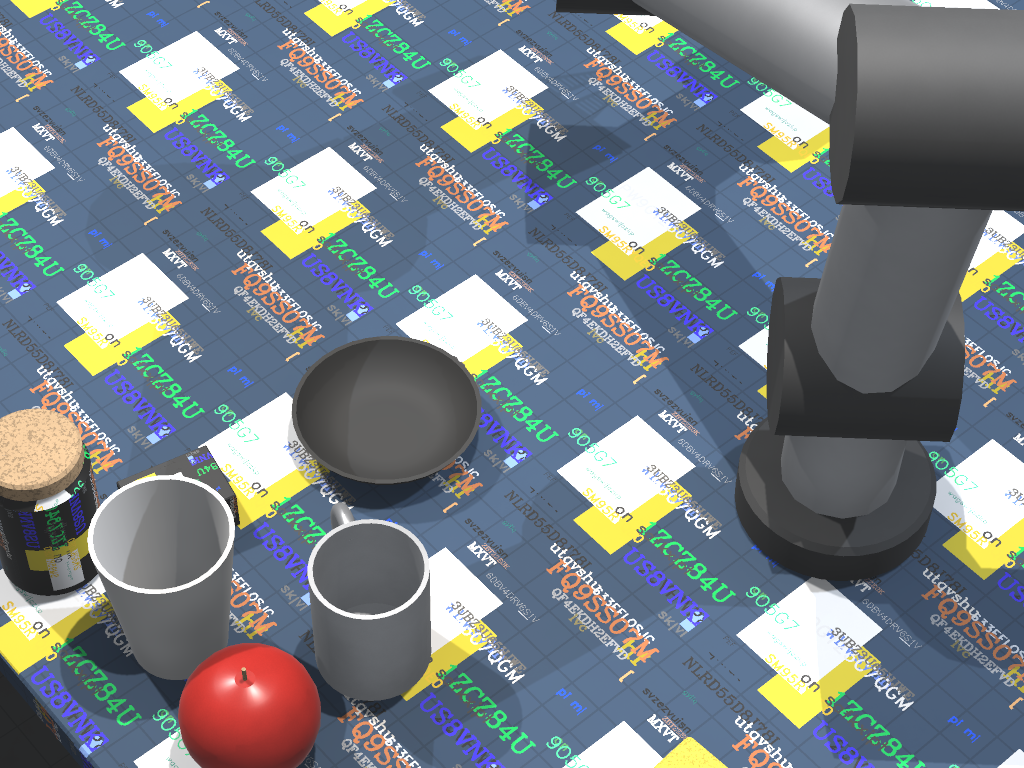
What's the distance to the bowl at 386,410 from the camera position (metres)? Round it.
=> 1.5
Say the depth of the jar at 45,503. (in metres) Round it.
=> 1.3
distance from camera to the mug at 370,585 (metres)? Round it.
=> 1.4
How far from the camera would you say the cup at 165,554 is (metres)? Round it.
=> 1.3
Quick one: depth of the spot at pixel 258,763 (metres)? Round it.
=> 1.3
